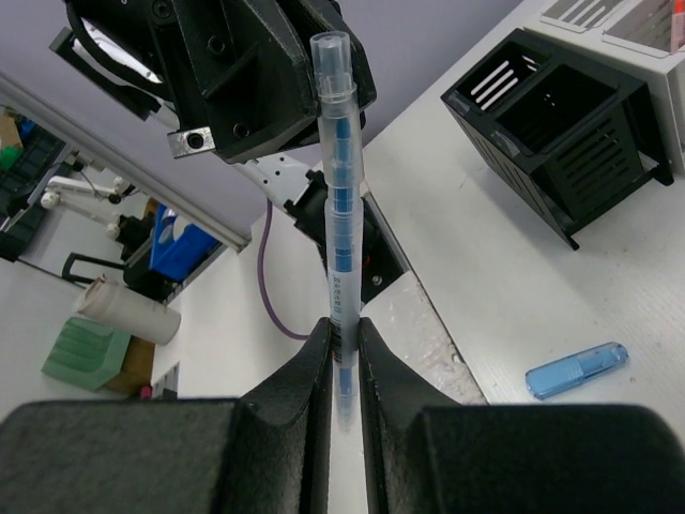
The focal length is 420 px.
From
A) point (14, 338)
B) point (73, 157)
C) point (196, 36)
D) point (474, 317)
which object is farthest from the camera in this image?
point (14, 338)

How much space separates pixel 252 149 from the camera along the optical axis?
14.4cm

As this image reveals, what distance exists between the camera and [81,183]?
1344 mm

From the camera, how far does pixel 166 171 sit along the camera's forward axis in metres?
0.780

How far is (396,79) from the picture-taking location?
0.785 m

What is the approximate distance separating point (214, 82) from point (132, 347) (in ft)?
8.702

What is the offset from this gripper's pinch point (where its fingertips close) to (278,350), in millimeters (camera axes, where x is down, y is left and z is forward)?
(117, 110, 504)

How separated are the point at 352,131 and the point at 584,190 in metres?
0.358

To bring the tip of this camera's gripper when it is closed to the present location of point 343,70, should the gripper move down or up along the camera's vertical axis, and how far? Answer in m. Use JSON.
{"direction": "up", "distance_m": 0.062}

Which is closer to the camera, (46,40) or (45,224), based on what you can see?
(46,40)

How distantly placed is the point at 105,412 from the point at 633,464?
0.135 feet

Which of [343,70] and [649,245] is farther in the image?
[649,245]

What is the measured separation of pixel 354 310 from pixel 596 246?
371 mm

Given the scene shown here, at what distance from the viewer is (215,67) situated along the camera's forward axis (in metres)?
0.145

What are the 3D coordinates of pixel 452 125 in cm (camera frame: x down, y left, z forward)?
(-21.5, -15.8, 65.4)

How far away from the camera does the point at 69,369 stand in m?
2.250

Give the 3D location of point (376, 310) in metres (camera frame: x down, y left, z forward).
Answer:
(0.061, -0.033, 0.556)

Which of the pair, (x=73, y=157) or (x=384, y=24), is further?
(x=73, y=157)

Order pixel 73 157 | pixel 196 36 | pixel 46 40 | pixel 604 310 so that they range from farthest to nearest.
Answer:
pixel 73 157 > pixel 46 40 > pixel 604 310 > pixel 196 36

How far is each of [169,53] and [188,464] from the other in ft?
0.557

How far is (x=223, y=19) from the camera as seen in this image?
0.469ft

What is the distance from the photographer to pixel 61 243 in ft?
9.349

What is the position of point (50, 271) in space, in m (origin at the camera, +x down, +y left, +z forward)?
(0.050, 1.922, 2.665)

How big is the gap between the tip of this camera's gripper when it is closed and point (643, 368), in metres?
0.312

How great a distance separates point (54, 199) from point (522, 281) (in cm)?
147.0

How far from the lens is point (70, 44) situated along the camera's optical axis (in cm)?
41.9

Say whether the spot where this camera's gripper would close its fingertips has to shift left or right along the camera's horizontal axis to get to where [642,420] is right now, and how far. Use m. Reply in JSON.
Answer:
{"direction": "right", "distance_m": 0.025}
